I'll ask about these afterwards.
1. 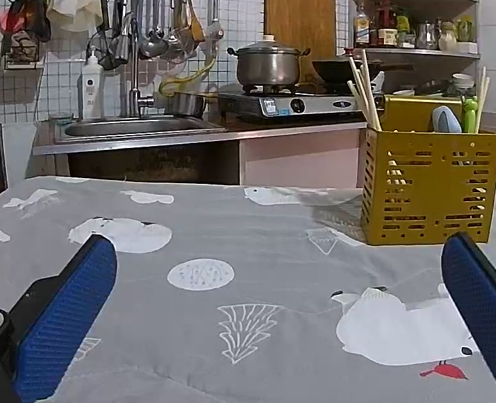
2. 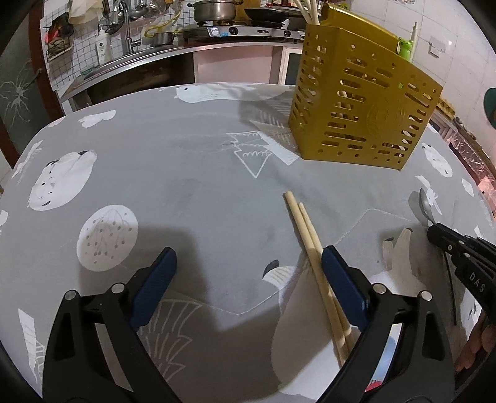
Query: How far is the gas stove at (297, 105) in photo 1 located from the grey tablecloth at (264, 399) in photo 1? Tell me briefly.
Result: ~1220 millimetres
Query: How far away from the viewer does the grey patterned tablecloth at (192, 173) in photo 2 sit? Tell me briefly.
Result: About 158 millimetres from the camera.
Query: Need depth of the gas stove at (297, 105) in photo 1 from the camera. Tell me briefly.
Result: 1343 millimetres or so.
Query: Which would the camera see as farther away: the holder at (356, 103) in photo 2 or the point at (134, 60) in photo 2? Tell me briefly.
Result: I'd go with the point at (134, 60) in photo 2.
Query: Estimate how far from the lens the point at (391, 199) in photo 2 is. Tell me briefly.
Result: Roughly 159 millimetres.
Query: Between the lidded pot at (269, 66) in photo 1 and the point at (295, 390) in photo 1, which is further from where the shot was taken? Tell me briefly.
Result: The lidded pot at (269, 66) in photo 1 is further.
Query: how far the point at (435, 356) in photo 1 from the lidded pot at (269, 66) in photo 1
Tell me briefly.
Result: Somewhere around 1305 millimetres.
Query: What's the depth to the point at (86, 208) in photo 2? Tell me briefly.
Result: Maybe 126 millimetres.
